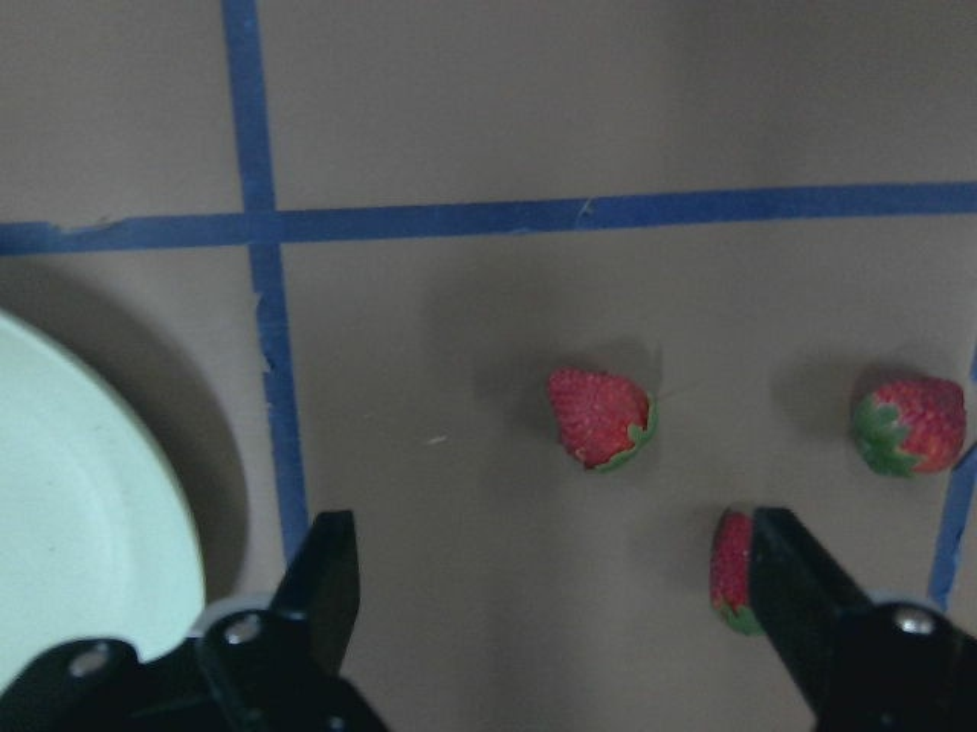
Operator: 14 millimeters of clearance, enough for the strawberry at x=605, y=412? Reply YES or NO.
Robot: NO.
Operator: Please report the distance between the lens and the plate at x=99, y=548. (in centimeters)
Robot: 23.5 centimeters.
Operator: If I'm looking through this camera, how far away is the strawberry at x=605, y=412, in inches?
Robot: 8.5 inches.
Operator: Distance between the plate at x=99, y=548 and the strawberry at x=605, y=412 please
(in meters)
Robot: 0.172 meters.
